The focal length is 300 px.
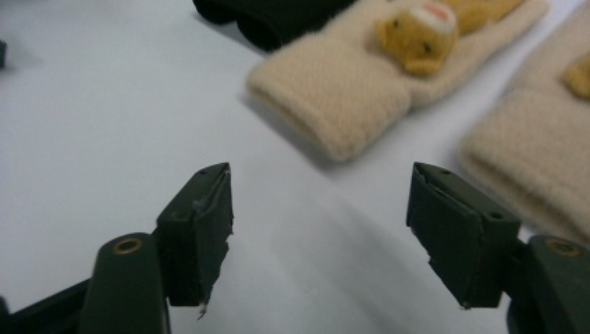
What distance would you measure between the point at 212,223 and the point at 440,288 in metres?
0.092

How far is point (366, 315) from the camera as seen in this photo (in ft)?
0.363

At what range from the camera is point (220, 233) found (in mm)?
82

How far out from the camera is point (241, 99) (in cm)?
16.9

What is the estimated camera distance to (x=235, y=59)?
0.614 feet

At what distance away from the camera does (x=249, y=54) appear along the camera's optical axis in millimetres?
189

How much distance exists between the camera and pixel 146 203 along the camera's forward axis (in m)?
0.137

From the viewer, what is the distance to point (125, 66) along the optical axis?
18.8cm

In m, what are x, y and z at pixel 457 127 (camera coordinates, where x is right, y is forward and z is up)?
(0.084, 0.155, 0.020)

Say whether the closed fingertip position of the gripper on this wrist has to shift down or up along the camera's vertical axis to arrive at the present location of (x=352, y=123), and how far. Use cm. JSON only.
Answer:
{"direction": "up", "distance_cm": 2.5}

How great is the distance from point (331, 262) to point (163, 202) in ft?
0.261

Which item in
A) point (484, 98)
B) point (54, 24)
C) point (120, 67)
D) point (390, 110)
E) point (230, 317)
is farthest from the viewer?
point (54, 24)

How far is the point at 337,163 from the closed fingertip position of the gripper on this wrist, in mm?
36

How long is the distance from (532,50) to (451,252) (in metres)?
0.177

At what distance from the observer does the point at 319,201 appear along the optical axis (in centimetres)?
13.5

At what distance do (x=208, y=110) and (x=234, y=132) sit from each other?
23mm

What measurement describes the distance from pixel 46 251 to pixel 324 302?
119mm

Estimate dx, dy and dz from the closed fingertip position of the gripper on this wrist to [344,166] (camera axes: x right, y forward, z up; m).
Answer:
(0.015, 0.032, 0.007)

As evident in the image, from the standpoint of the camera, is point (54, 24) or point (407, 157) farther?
point (54, 24)

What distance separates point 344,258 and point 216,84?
0.395ft

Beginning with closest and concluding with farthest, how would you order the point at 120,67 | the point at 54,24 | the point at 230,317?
the point at 230,317 < the point at 120,67 < the point at 54,24

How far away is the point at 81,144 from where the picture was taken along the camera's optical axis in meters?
0.158

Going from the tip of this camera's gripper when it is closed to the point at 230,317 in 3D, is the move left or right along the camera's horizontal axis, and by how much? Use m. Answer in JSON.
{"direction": "left", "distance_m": 0.033}

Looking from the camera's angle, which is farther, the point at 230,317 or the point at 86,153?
the point at 86,153

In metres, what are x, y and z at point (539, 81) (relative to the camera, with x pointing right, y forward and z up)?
(0.120, 0.147, 0.042)

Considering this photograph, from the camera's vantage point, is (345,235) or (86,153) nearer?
(345,235)

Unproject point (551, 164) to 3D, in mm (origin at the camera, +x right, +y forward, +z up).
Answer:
(100, 117, 1)
